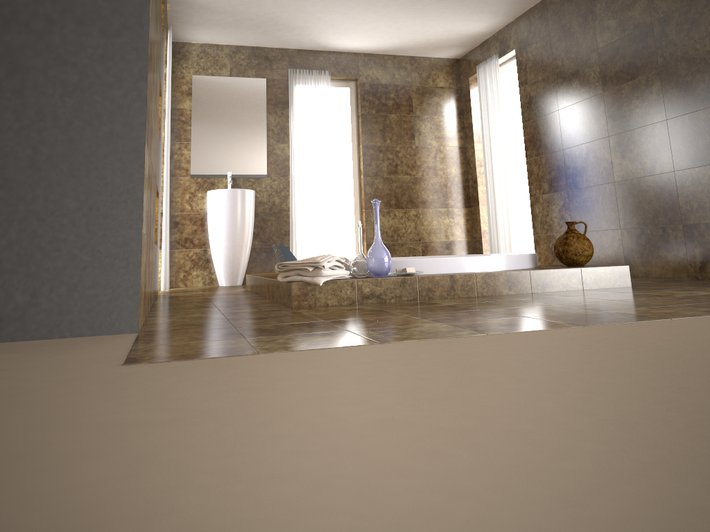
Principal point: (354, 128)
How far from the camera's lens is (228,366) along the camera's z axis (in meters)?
1.42

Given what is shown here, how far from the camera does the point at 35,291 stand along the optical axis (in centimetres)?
209

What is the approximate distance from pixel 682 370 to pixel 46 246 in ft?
6.50

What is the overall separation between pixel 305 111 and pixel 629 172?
3.31m

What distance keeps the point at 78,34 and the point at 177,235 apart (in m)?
3.89

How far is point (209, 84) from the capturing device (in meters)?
6.27

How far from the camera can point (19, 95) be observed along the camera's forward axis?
86.7 inches

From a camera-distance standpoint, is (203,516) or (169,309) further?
(169,309)

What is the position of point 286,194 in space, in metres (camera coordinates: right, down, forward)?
(-0.72, 0.70, 6.26)

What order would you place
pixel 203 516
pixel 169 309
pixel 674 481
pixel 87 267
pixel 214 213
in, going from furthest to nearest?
pixel 214 213
pixel 169 309
pixel 87 267
pixel 674 481
pixel 203 516

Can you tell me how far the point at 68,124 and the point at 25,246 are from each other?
0.46 metres

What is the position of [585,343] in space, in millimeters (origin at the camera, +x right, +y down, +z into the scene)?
(593, 554, 1542)

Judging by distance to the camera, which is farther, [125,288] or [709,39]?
[709,39]

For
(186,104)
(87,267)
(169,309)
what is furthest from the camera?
(186,104)

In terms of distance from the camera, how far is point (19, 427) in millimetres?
942

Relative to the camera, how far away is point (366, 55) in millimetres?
6858

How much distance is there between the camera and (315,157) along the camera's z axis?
21.0 ft

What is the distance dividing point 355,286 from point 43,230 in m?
1.49

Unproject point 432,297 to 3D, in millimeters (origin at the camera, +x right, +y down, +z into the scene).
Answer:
(404, 885, 3131)

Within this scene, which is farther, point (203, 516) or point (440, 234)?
point (440, 234)

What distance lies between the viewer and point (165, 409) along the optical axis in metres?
1.03

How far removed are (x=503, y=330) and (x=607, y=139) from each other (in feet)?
10.7

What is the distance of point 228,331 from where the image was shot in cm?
208
